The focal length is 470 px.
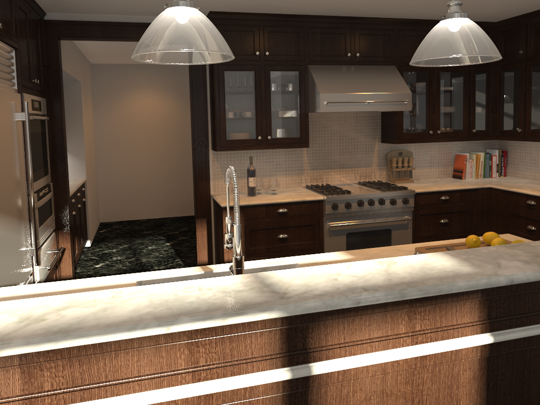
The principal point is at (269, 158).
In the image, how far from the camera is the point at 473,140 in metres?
4.98

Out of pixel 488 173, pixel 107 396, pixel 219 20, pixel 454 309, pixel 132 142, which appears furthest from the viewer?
pixel 132 142

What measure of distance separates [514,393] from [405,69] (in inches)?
142

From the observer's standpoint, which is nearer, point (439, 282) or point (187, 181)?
point (439, 282)

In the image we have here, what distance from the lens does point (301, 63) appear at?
14.5 feet

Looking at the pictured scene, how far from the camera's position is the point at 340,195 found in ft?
13.8

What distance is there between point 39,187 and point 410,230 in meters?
3.28

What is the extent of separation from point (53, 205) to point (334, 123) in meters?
2.78

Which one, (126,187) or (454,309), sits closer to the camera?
(454,309)

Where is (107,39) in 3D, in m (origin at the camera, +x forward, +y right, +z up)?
(4.27, -1.49, 1.09)

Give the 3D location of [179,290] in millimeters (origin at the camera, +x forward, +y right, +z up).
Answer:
(1435, -280, -408)

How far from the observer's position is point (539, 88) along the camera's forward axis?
446 centimetres

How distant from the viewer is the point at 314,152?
4.83 m

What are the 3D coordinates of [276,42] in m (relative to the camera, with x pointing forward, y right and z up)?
(4.34, 0.06, 1.08)

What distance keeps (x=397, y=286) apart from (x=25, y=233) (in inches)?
103

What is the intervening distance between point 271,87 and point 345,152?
1142mm

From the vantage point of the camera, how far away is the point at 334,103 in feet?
13.8

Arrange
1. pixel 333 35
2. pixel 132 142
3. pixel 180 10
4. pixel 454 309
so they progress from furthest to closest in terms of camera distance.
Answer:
pixel 132 142
pixel 333 35
pixel 454 309
pixel 180 10

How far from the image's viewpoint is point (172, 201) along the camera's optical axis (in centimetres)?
798

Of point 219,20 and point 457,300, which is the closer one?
point 457,300

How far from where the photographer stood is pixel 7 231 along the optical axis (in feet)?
8.84

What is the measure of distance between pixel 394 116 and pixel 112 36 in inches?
111

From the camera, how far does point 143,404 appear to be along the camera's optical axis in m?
1.21
